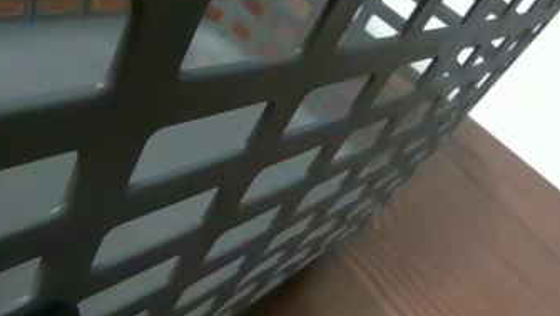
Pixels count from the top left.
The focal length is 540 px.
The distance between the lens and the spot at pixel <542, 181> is 58.8 centimeters.
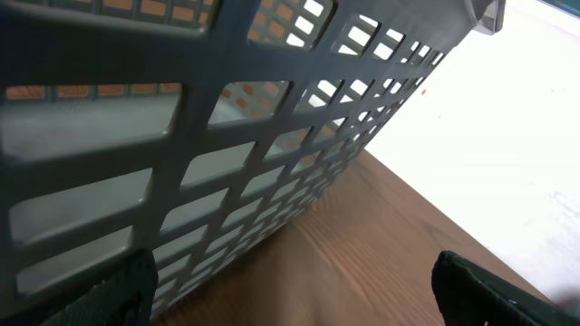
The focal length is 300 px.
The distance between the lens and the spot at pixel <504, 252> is 56.2 centimeters.
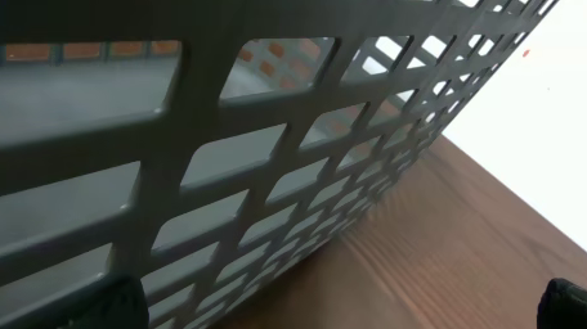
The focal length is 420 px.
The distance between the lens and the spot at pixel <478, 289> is 38.8 centimeters.
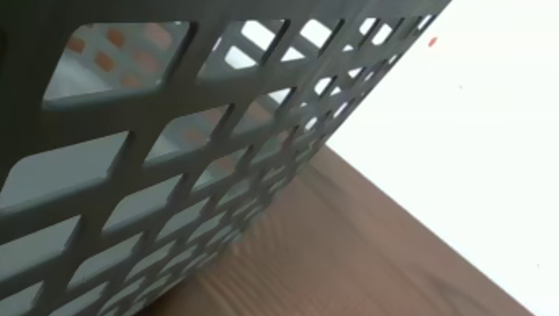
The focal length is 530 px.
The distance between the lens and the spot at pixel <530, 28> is 58.4 centimeters.
